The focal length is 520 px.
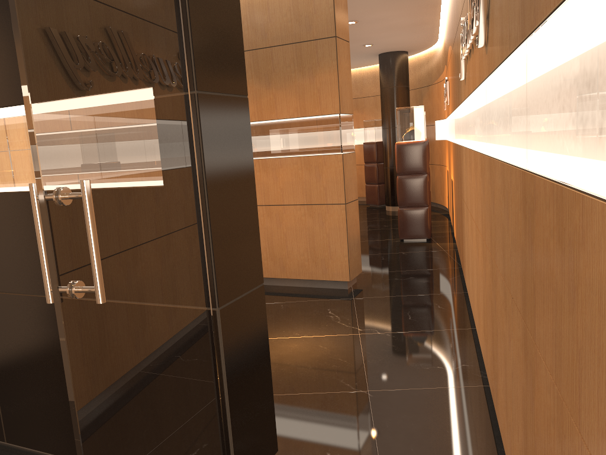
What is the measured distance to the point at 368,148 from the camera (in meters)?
12.2

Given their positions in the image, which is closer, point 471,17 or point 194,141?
point 194,141

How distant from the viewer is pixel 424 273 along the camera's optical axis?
6.09 meters

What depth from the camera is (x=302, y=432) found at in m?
2.92

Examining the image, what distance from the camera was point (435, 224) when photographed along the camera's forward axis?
9.34 metres

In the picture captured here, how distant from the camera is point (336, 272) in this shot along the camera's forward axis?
5.62 meters

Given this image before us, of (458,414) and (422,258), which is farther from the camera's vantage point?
(422,258)

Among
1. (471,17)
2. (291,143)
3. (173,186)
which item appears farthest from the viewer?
(291,143)

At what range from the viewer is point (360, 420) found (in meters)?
3.00

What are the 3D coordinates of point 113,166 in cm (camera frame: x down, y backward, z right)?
(-18, -154, -56)

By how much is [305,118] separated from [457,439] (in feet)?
11.9

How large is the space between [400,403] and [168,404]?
1781mm

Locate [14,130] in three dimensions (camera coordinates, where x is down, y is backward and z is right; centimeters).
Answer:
(-46, -248, -137)

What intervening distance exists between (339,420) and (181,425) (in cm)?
136

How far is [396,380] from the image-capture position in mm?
3461

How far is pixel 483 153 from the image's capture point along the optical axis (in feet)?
9.98

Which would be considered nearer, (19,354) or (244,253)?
(244,253)

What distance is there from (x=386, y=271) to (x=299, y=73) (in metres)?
2.51

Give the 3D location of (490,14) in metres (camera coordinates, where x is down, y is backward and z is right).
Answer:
(-1.00, -2.47, 0.88)

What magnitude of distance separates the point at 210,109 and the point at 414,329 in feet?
9.49

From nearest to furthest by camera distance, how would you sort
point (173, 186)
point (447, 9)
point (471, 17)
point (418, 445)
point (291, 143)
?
point (173, 186) < point (418, 445) < point (471, 17) < point (291, 143) < point (447, 9)

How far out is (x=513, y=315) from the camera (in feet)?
6.68

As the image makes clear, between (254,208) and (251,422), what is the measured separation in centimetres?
99
